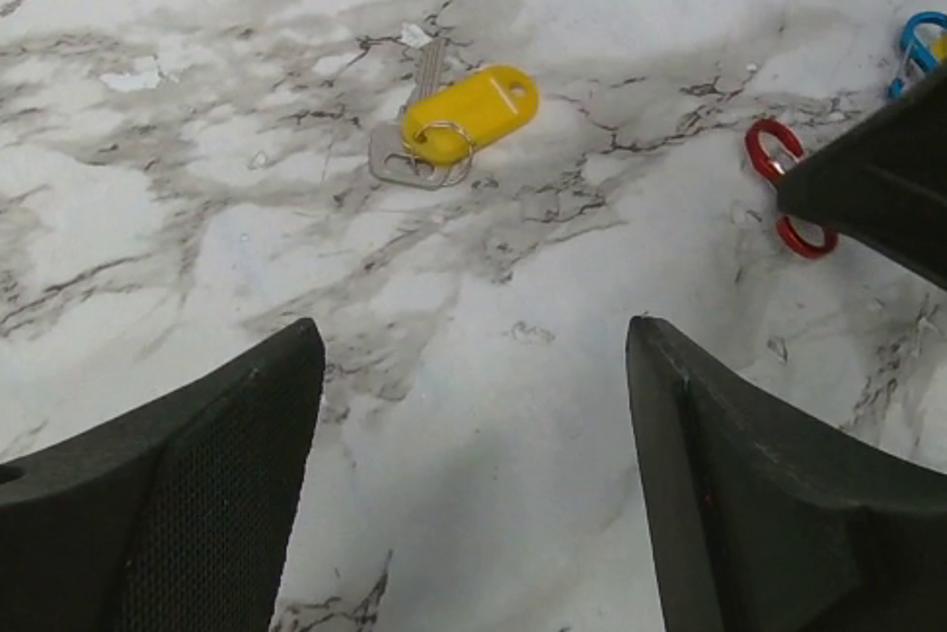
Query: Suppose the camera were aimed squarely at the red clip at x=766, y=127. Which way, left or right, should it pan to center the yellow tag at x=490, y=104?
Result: Left
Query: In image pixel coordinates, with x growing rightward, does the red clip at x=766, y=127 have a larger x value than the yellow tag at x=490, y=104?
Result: Yes
